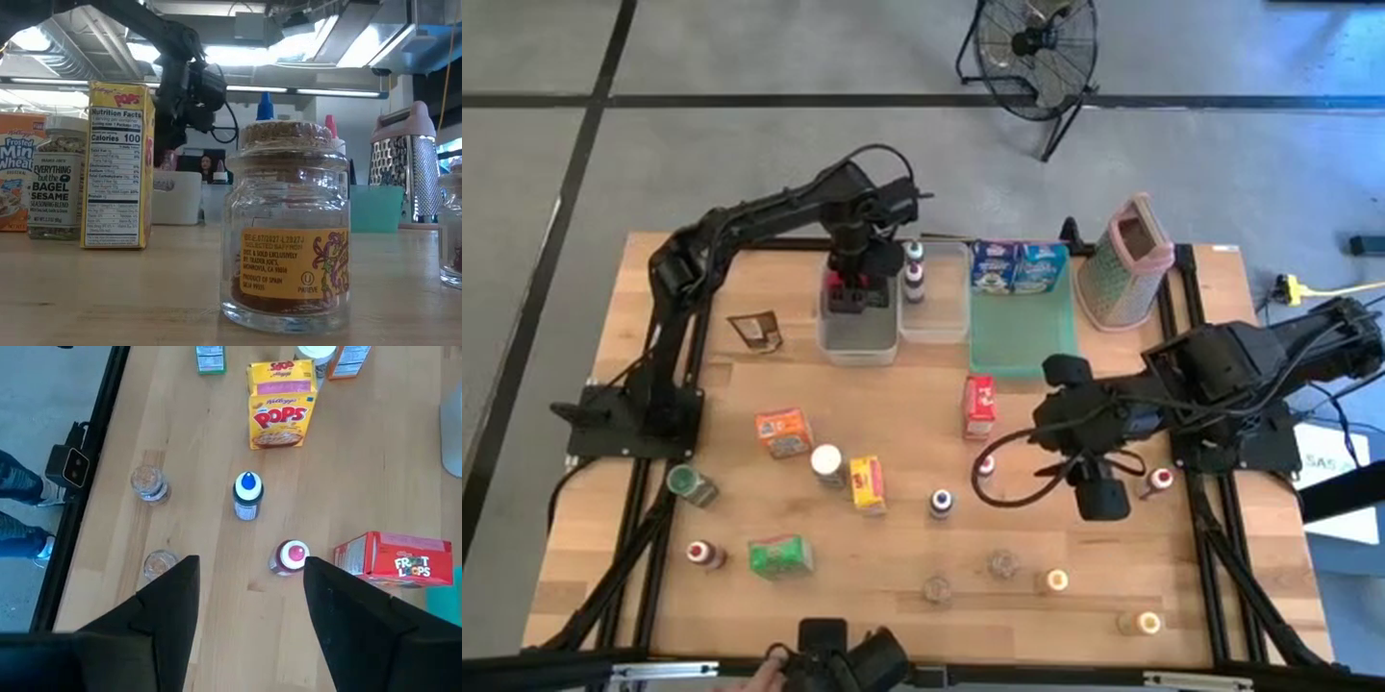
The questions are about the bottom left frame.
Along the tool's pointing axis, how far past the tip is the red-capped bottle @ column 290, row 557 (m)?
0.175 m.
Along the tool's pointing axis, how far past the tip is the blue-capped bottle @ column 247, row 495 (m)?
0.217 m.
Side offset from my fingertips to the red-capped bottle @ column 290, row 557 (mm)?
About 53 mm right, I think.
